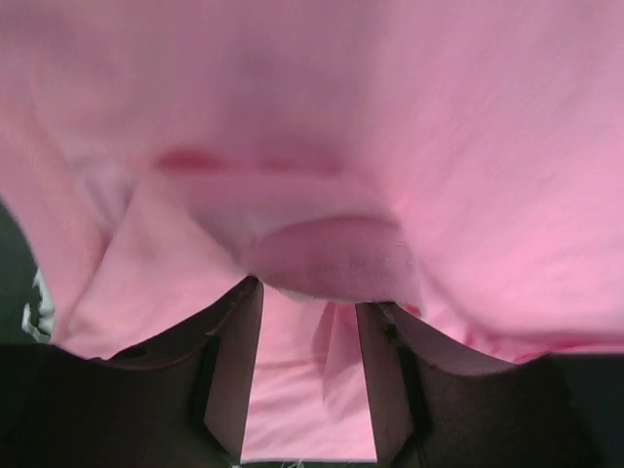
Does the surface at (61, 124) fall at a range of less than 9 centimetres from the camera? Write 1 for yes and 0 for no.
0
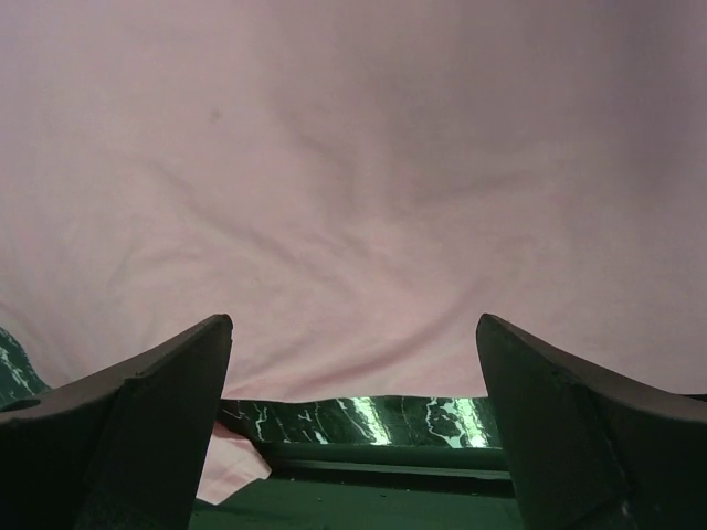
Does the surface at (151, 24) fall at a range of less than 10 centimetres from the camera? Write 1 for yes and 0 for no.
0
